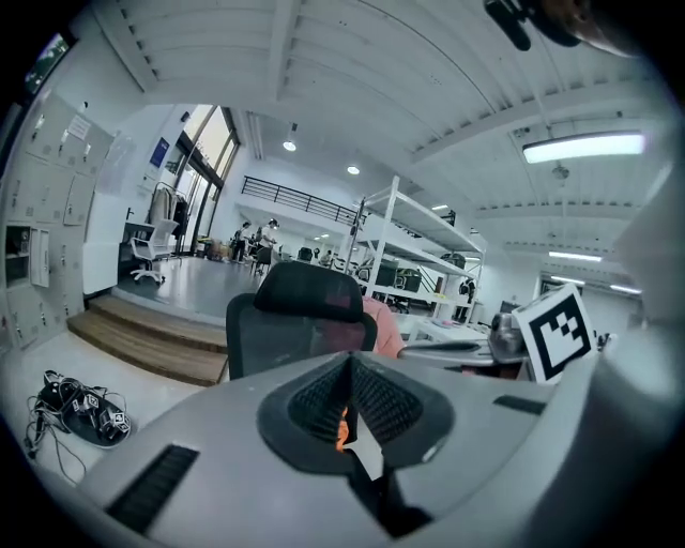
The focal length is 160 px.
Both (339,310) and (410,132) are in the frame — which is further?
(410,132)

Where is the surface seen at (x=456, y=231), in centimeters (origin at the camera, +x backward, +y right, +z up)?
(-170.0, 133.8, 49.0)

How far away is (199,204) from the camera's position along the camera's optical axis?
371.2 centimetres

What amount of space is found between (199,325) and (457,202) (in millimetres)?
4156

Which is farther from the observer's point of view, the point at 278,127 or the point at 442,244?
the point at 278,127

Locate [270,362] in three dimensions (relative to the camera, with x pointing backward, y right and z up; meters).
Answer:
(-0.475, -0.253, -0.304)

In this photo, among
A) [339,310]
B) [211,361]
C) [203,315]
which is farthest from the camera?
[203,315]

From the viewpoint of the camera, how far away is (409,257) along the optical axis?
2057 millimetres

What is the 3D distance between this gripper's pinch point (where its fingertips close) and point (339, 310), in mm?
447

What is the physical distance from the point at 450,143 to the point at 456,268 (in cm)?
147.9

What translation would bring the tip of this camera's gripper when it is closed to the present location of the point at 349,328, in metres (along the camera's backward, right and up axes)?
(-0.485, 0.007, -0.159)

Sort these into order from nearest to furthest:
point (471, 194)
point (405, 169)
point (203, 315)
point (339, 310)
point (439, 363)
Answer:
point (439, 363), point (339, 310), point (203, 315), point (405, 169), point (471, 194)

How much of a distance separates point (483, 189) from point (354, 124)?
225.9 centimetres

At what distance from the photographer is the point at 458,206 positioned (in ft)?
8.272

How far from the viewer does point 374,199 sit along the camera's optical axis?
64.58 inches

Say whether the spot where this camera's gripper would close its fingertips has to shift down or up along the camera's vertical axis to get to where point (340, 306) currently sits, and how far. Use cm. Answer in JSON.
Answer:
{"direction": "down", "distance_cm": 6.5}

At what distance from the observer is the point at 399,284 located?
1.698 meters

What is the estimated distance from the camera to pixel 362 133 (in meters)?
1.641

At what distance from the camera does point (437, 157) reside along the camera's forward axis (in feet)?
5.301

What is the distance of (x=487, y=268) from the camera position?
4.542 metres

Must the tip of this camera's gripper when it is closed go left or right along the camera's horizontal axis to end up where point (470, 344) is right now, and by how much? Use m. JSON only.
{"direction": "right", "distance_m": 0.147}

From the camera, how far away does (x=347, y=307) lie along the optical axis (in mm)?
546

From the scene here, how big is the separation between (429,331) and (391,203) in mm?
1249

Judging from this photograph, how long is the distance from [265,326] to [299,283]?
0.187m

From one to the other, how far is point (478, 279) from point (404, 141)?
228.3 centimetres

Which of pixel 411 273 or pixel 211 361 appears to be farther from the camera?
pixel 411 273

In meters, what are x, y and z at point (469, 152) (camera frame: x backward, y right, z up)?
(-1.466, 1.570, 1.523)
